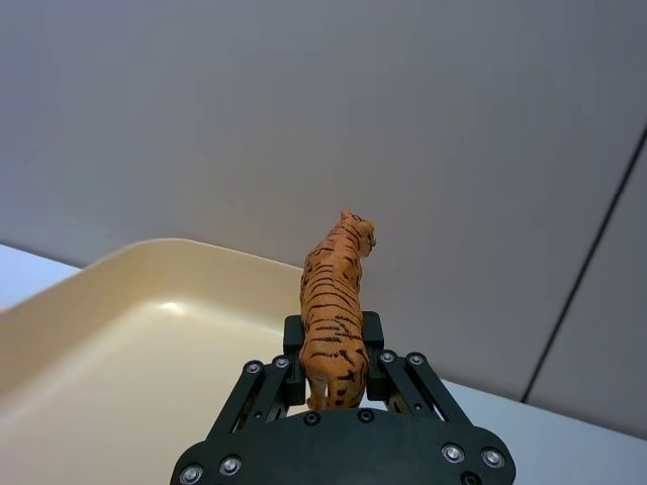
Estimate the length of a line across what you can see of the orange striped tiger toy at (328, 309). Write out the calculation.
Actual size ≈ 2.4 cm
Opposite edges: (300, 308), (361, 312)
Apparent size = sqrt((361 - 300)^2 + (312 - 308)^2) = 61 px
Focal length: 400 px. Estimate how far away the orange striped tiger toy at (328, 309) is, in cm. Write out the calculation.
Depth = focal length * actual size / apparent size = 400 * 2.4 / 61 = 15.7 cm
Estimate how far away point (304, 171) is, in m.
0.377
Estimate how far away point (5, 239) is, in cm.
52.6
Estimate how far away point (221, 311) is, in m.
0.440
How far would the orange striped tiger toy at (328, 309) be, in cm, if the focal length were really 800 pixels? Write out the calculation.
Depth = focal length * actual size / apparent size = 800 * 2.4 / 61 = 31.5 cm
